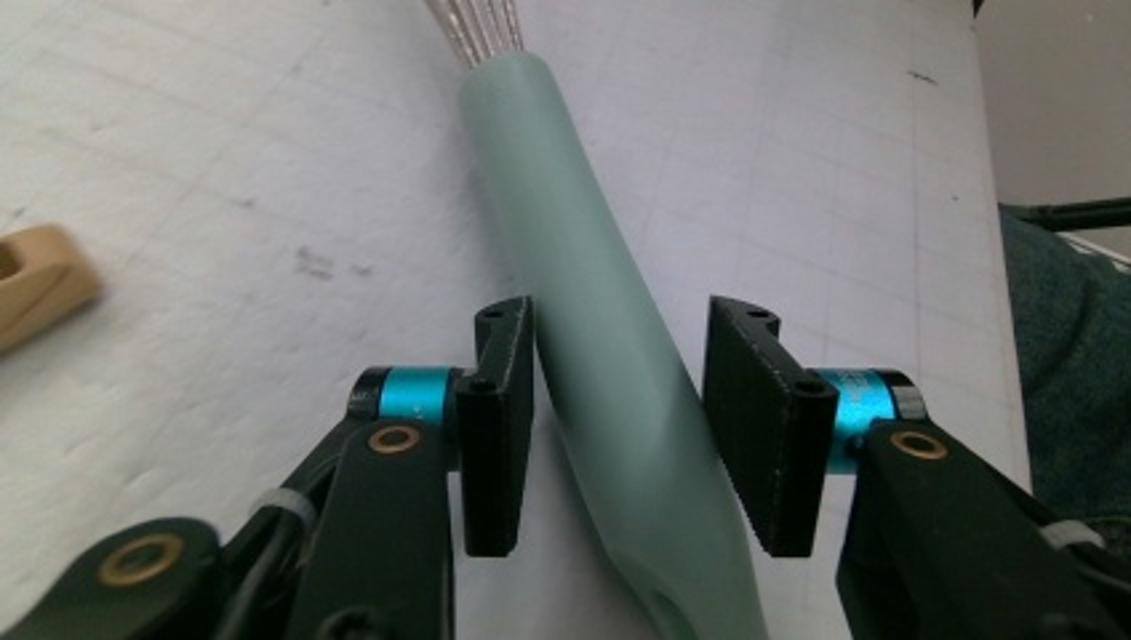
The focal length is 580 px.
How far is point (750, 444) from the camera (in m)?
0.078
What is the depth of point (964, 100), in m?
0.190
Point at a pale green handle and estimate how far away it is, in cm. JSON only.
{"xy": [657, 492], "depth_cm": 8.3}
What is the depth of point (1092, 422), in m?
0.235
